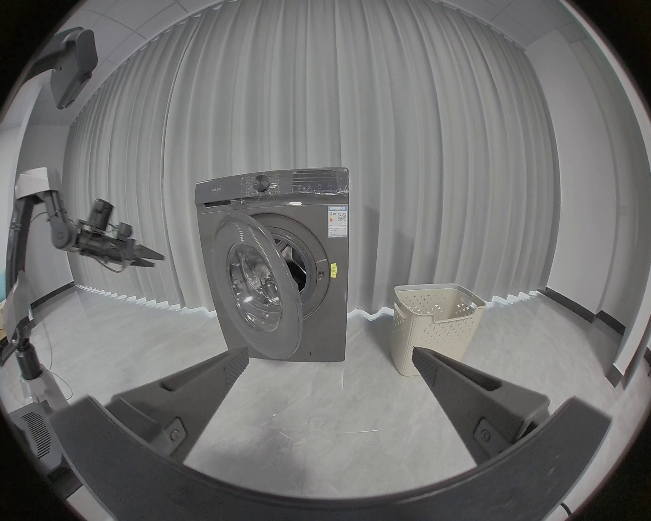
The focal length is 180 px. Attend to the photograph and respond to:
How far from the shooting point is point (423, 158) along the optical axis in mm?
858

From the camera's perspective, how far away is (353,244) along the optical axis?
1.066 m

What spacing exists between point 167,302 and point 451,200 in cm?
229.1

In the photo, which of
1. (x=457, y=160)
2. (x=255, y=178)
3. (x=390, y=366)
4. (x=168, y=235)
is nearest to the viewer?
(x=255, y=178)

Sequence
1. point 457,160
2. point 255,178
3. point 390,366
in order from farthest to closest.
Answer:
1. point 457,160
2. point 390,366
3. point 255,178

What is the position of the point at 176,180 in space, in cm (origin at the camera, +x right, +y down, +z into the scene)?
(-102.6, -54.6, 92.0)

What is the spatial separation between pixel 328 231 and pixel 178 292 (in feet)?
4.274

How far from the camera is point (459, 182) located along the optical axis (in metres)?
0.885

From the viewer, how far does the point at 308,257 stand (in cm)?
63.6

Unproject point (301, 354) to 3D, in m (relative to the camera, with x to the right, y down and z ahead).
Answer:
(-0.112, 0.438, 0.758)

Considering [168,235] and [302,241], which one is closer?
[302,241]

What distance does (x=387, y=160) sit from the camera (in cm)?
88.1

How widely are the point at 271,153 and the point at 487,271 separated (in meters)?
1.691

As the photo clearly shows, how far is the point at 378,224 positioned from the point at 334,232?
0.505 metres

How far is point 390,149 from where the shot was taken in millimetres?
867

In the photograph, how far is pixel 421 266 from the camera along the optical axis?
105.9 cm

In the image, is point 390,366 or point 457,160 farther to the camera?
point 457,160

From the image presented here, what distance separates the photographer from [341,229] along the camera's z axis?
1.960ft

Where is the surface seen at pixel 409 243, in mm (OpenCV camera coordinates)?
(513, -103, 1020)

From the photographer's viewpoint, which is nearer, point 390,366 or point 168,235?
point 390,366

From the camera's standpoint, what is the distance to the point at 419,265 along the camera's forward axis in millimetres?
1058

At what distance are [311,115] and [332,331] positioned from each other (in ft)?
3.761

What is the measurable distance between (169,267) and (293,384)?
125.2 cm
